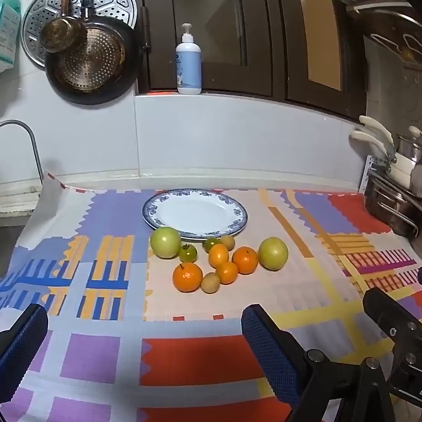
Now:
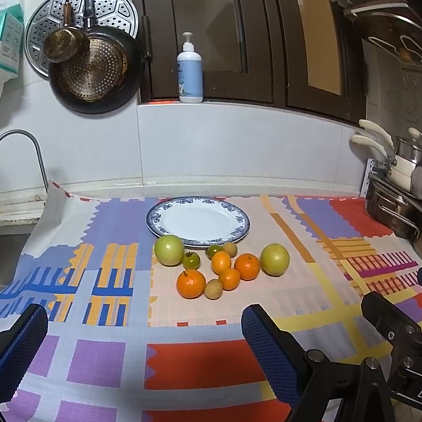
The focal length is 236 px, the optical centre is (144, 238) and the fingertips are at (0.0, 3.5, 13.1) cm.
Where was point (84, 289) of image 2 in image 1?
[79, 281]
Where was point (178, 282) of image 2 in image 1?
[174, 275]
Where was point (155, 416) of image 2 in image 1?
[151, 413]
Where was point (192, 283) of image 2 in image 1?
[189, 277]
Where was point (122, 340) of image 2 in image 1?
[117, 334]
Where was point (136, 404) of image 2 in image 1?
[131, 401]
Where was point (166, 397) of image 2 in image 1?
[162, 394]
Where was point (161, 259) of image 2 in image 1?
[158, 251]
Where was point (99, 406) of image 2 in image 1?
[93, 403]
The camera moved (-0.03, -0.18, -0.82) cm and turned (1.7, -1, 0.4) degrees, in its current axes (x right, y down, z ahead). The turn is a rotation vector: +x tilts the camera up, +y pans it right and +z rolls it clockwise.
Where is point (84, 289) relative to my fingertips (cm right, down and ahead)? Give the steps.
Match in image 1: (79, 281)
Lens distortion: small
With the camera's turn undone = (79, 281) rotated by (-1.7, 1, -0.4) degrees = (83, 288)
Disparity in x = 83 - 84 = -1 px, too small to triangulate
Depth by eye: about 35.3 cm
Right of the camera: about -9.3 cm
Down from the camera: about 7.8 cm
Offset = (right, down, depth) - fingertips = (-9.3, 7.8, 35.3) - (0.0, 3.5, 13.1) = (-9.3, 4.3, 22.2) cm
If I closed now, would that point be between the fingertips? no
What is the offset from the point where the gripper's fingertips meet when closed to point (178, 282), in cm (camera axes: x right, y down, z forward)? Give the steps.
Match in image 1: (174, 275)
Lens distortion: small
With the camera's turn undone = (174, 275) rotated by (-1.7, 1, -0.4) degrees = (179, 282)
Disparity in x = 179 - 178 = 1 px, too small to triangulate
Depth by eye: about 32.1 cm
Right of the camera = (x - centre x) * depth / focal length = (178 - 144) * 32.1 / 236 = 4.6 cm
Down from the camera = (y - centre y) * depth / focal length = (282 - 238) * 32.1 / 236 = 6.0 cm
Offset = (right, down, depth) - fingertips = (4.6, 6.0, 32.1) - (0.0, 3.5, 13.1) = (4.6, 2.5, 19.0) cm
If I closed now, would that point be between the fingertips? no
